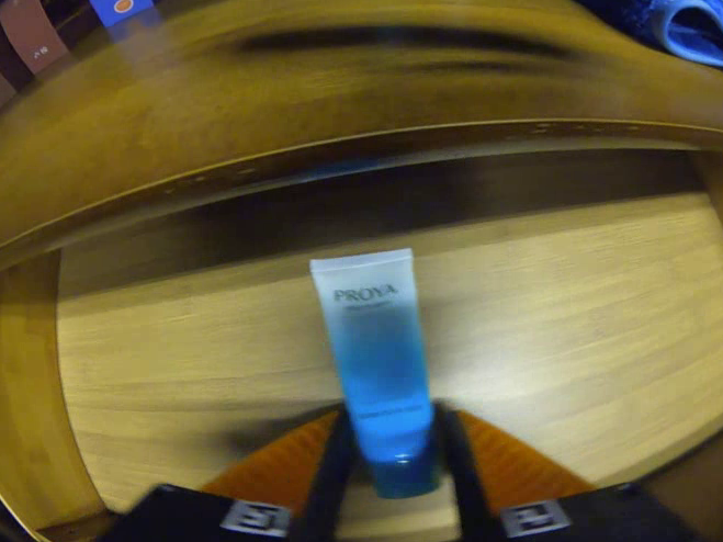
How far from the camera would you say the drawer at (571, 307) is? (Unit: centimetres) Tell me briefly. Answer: Approximately 15.7 centimetres.
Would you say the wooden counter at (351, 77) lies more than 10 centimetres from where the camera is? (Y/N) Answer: N
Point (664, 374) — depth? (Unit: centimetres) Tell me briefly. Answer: 13.9 centimetres.
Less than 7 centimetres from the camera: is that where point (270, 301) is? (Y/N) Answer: N
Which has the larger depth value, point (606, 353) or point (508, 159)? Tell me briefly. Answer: point (508, 159)
